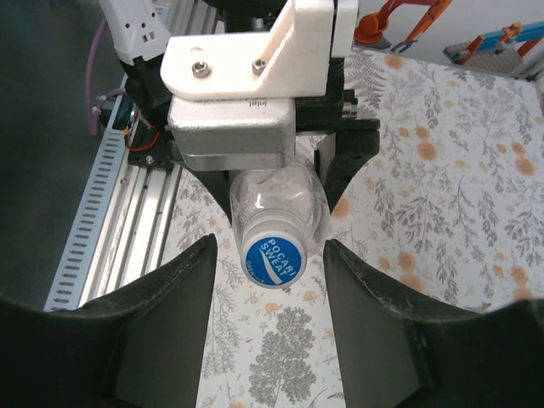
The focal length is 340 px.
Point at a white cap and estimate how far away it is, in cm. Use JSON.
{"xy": [273, 248], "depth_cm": 14.6}
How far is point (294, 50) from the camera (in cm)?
9.6
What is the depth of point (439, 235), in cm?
56.0
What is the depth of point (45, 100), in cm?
54.8
